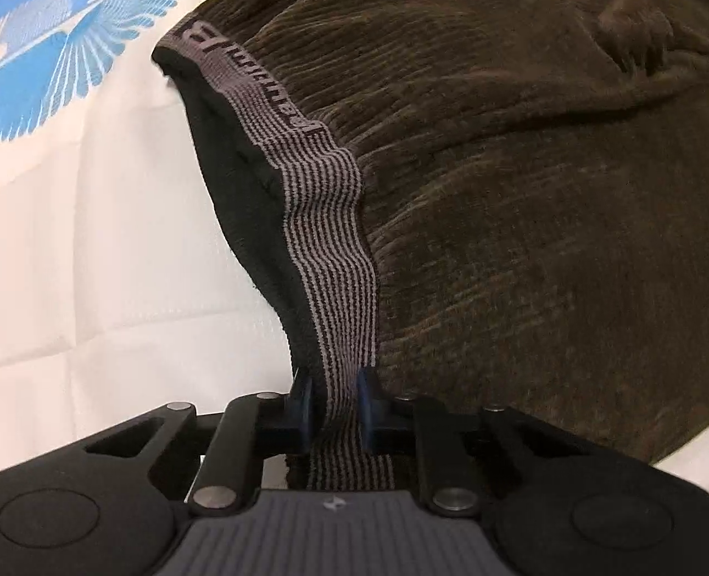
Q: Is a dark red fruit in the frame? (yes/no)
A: No.
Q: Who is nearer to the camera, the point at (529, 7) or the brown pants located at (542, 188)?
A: brown pants located at (542, 188)
